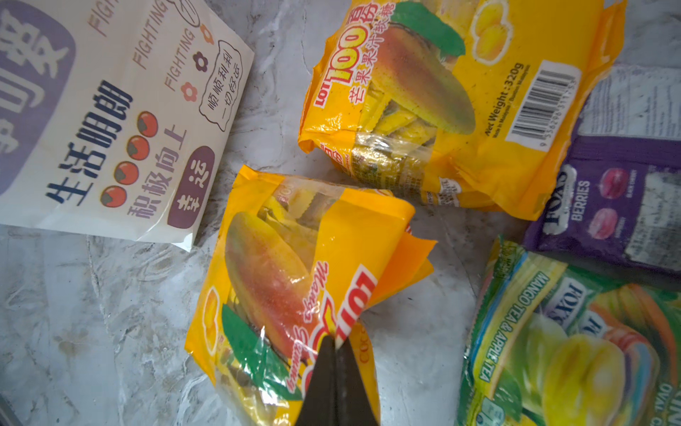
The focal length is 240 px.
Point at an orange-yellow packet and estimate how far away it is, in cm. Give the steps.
Pixel: (450, 87)
Opposite edges: (315, 67), (579, 110)
Size in pixels = √((579 - 315)² + (110 - 67)²) = 267 px
Actual size ≈ 17.2 cm
Depth = focal length · actual size / size in pixels = 240 · 17.2 / 267 = 15.5 cm
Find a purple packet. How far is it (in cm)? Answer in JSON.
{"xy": [611, 218], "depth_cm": 14.0}
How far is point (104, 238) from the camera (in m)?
0.288
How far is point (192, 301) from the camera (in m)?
0.239
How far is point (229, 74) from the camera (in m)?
0.216
